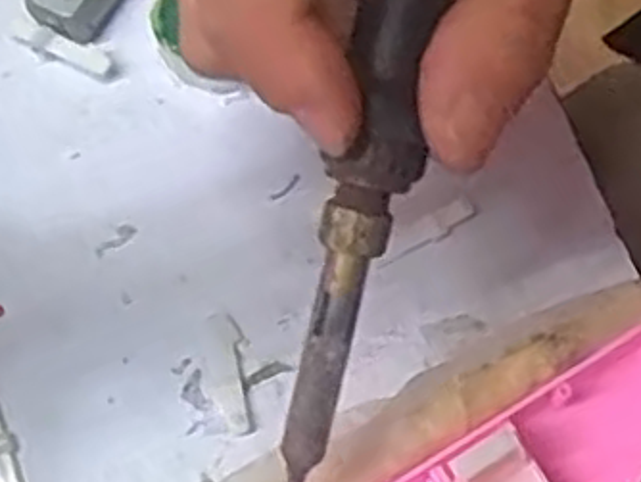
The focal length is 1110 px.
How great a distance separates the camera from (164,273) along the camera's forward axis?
292mm

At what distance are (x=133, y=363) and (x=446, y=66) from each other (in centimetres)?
13.4

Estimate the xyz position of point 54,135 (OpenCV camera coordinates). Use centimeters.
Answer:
(-7.2, -2.9, 30.6)

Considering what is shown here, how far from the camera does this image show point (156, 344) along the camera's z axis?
11.27 inches

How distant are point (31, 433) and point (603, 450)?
13.6 centimetres

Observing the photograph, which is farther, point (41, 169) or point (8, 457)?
point (41, 169)

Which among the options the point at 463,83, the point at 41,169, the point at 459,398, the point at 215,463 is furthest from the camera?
the point at 41,169

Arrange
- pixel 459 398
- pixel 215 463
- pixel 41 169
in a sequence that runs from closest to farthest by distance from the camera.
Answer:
pixel 459 398 → pixel 215 463 → pixel 41 169

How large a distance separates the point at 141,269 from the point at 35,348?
0.032 metres

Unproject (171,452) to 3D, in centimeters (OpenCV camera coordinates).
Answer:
(-3.6, 5.1, 27.7)

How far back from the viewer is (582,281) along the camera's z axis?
0.291 meters

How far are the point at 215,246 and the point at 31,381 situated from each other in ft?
0.184

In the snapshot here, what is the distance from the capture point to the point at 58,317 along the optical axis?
0.946ft

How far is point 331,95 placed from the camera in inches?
7.20

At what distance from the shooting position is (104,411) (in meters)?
0.281

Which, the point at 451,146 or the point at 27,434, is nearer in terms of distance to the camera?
the point at 451,146

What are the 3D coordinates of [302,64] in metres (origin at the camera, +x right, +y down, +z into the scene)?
(-0.003, -0.029, 0.181)

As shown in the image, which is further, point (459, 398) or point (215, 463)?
point (215, 463)

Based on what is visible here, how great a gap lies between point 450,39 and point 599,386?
0.100 meters

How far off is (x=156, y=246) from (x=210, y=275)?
1.6cm

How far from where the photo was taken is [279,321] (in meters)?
0.288

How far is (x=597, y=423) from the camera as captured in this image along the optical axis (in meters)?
0.247

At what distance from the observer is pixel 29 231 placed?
0.972 feet
